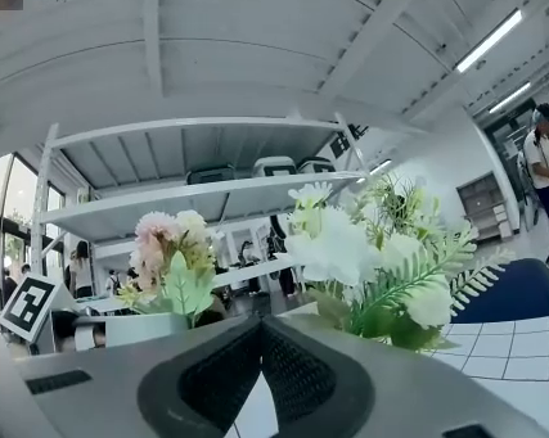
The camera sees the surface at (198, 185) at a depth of 0.86 metres.
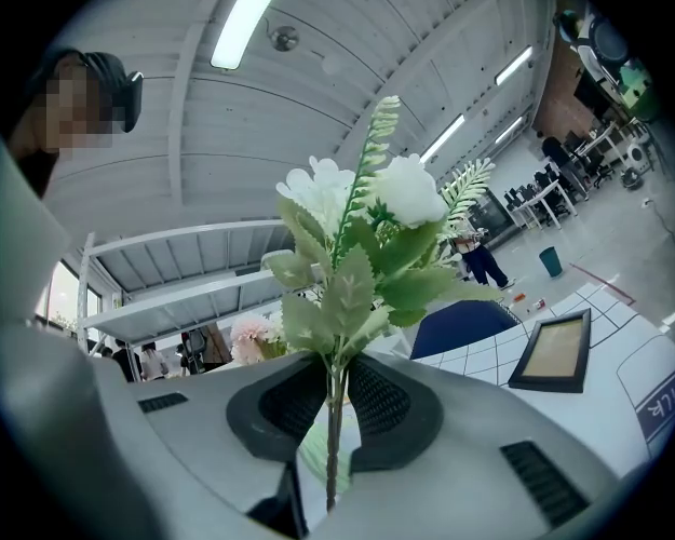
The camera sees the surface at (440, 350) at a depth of 0.43 metres.
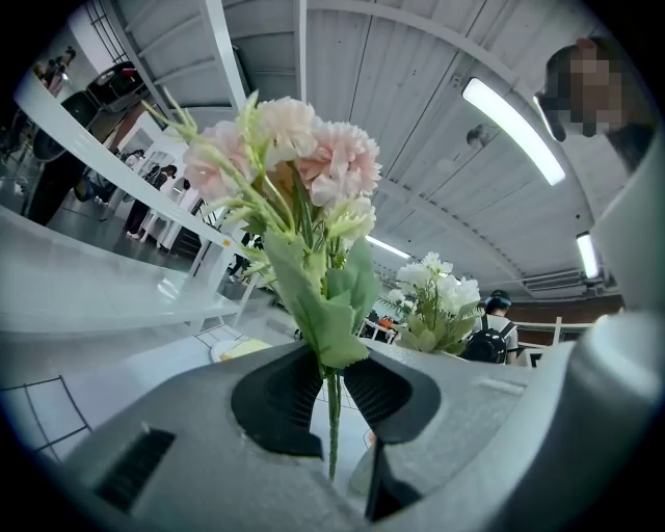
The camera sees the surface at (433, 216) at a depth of 2.18 metres.
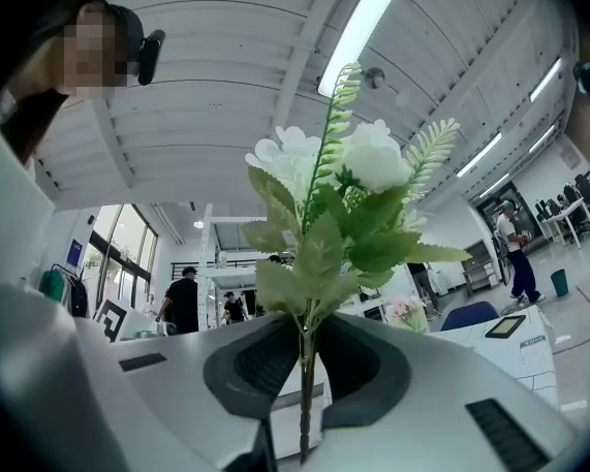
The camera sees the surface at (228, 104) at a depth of 1.24 metres.
